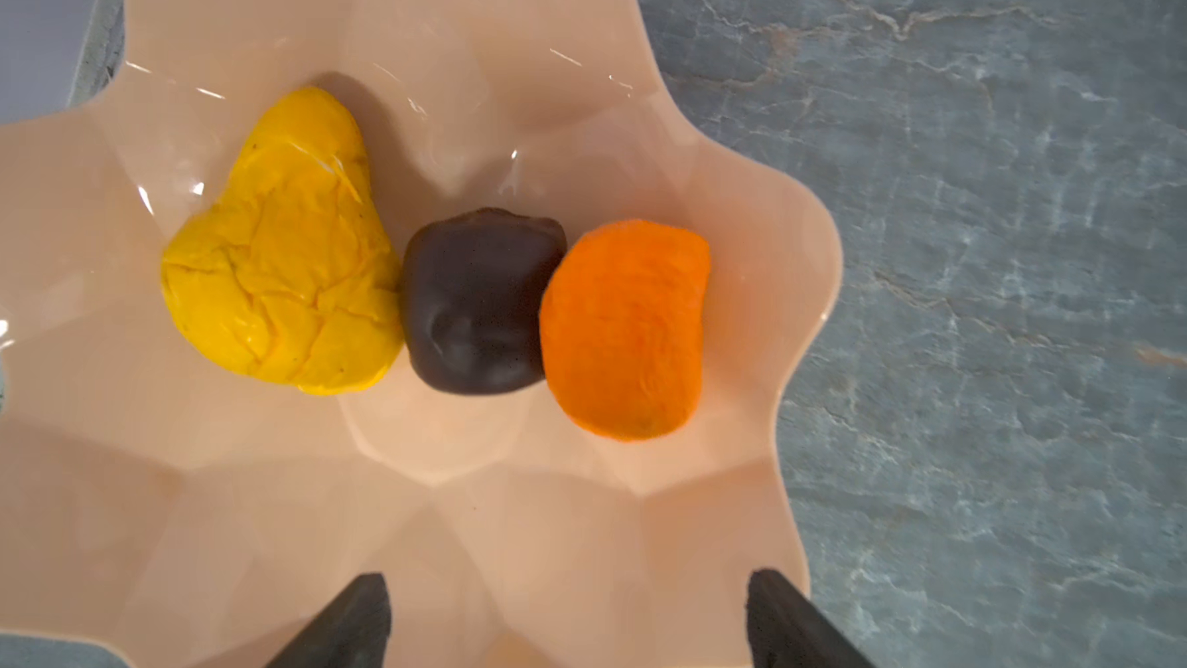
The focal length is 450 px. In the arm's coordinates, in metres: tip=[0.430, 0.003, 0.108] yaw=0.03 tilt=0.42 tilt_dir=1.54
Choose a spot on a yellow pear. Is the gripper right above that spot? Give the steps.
Yellow pear: pixel (286, 257)
Going straight down, the gripper lands at: (548, 474)
Error right in the picture ≈ -0.071 m
Error up in the picture ≈ 0.072 m
Picture right, in the arm's axes = (cos(yaw), sin(yaw)) = (cos(0.03), sin(0.03)) = (1.000, 0.030)
Picture up, in the arm's axes = (-sin(yaw), cos(yaw)) = (-0.030, 1.000)
Move = error right * picture right + error up * picture up = -0.071 * (1.000, 0.030) + 0.072 * (-0.030, 1.000) = (-0.073, 0.070) m
New position = tip + move = (0.430, 0.003) + (-0.073, 0.070) = (0.357, 0.073) m
Length of the move = sqrt((-0.073)^2 + 0.070^2) = 0.101 m
Lined up (within 0.02 m)? 0.101 >= 0.02, so no
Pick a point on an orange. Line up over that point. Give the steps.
Orange: pixel (628, 331)
Going straight down, the gripper lands at: (548, 474)
Error right in the picture ≈ 0.019 m
Error up in the picture ≈ 0.053 m
Picture right, in the arm's axes = (cos(yaw), sin(yaw)) = (cos(0.03), sin(0.03)) = (1.000, 0.030)
Picture up, in the arm's axes = (-sin(yaw), cos(yaw)) = (-0.030, 1.000)
Move = error right * picture right + error up * picture up = 0.019 * (1.000, 0.030) + 0.053 * (-0.030, 1.000) = (0.017, 0.054) m
New position = tip + move = (0.430, 0.003) + (0.017, 0.054) = (0.447, 0.057) m
Length of the move = sqrt(0.017^2 + 0.054^2) = 0.057 m
Lined up to begin with (within 0.02 m)? 0.057 >= 0.02, so no
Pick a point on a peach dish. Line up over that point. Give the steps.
Peach dish: pixel (534, 542)
Going straight down, the gripper lands at: (548, 474)
Error right in the picture ≈ -0.005 m
Error up in the picture ≈ -0.023 m
Picture right, in the arm's axes = (cos(yaw), sin(yaw)) = (cos(0.03), sin(0.03)) = (1.000, 0.030)
Picture up, in the arm's axes = (-sin(yaw), cos(yaw)) = (-0.030, 1.000)
Move = error right * picture right + error up * picture up = -0.005 * (1.000, 0.030) + (-0.023) * (-0.030, 1.000) = (-0.004, -0.023) m
New position = tip + move = (0.430, 0.003) + (-0.004, -0.023) = (0.426, -0.020) m
Length of the move = sqrt((-0.004)^2 + (-0.023)^2) = 0.023 m
Lined up to begin with (within 0.02 m)? 0.023 >= 0.02, so no
